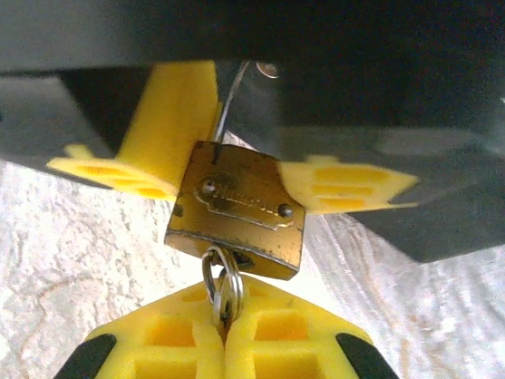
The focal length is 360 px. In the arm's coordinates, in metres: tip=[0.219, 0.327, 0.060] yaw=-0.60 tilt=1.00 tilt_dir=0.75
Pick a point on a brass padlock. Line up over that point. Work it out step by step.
Brass padlock: at (235, 206)
Spot straight below the gripper: (225, 295)
Error right in the picture ≈ -0.007 m, ignoring height (the point only appears right of the landing spot because of the viewpoint)
Error up in the picture ≈ 0.015 m
Picture right, in the arm's axes = (cos(yaw), sin(yaw)) = (cos(-0.60), sin(-0.60)) = (0.825, -0.565)
Picture up, in the arm's axes = (-sin(yaw), cos(yaw)) = (0.565, 0.825)
Move = error right × picture right + error up × picture up = -0.007 × (0.825, -0.565) + 0.015 × (0.565, 0.825) = (0.003, 0.016) m
New position = tip + move = (0.219, 0.327) + (0.003, 0.016) = (0.222, 0.343) m
Distance to move = √(0.003² + 0.016²) = 0.016 m
Lined up already (within 0.02 m)? 0.016 < 0.02, so yes
